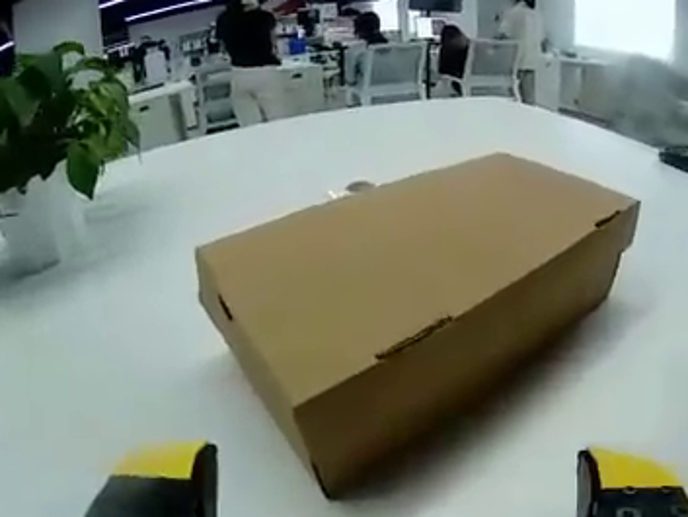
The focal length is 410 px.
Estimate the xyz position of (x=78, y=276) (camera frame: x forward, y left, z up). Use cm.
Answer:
(44.3, 33.8, -2.1)

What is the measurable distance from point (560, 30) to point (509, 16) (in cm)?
215.9

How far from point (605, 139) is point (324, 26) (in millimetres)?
2970

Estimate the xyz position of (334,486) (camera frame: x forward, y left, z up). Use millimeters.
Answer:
(195, 8, -121)

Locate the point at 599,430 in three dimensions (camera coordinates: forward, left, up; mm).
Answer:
(203, -155, -108)

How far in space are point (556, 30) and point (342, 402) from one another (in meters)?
5.724

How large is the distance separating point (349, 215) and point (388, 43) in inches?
102.51

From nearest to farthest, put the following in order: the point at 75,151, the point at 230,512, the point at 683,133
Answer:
the point at 230,512 < the point at 75,151 < the point at 683,133

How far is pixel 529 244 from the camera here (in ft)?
0.736

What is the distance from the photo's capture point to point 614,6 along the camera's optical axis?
341.2 centimetres

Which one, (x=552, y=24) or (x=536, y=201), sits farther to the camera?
(x=552, y=24)

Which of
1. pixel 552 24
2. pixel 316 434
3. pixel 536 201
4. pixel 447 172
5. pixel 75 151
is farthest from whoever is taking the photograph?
pixel 552 24

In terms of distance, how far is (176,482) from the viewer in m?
0.084

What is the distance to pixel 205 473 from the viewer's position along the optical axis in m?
0.094

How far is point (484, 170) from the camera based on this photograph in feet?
1.108

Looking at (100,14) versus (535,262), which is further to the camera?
(100,14)

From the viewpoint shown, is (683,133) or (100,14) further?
(100,14)

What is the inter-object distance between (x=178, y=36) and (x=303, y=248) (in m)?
6.712

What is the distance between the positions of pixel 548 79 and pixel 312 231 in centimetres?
412.7

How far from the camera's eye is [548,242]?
0.223m

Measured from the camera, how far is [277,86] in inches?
104.45

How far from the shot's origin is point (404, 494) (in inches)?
7.66

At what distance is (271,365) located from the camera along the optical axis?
166 millimetres
